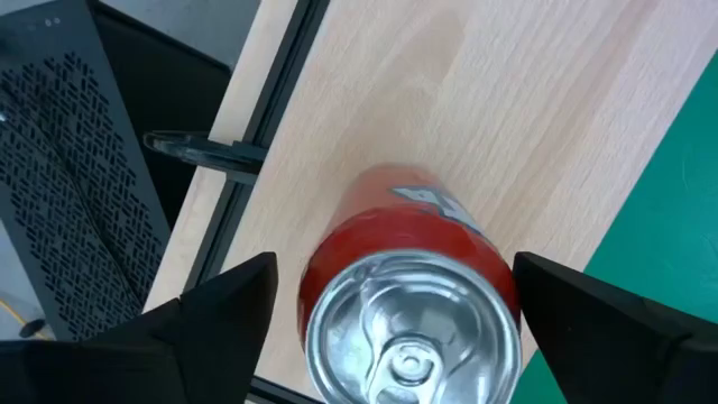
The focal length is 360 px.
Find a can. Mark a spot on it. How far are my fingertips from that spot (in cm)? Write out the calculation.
Where the fingertips would meet: at (395, 269), depth ≈ 11.0 cm
Can: at (407, 304), depth ≈ 8.4 cm
Ahead = object depth - fingertip depth = 8.4 - 11.0 = -2.6 cm
Right of the fingertips ≈ 0.0 cm
Down from the fingertips ≈ 0.4 cm
Total distance = √(ahead² + right² + down²) = √((-2.6)² + 0.0² + 0.4²) = 2.6 cm
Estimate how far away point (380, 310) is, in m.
0.085
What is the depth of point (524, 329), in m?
0.206
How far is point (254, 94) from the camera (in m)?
0.220
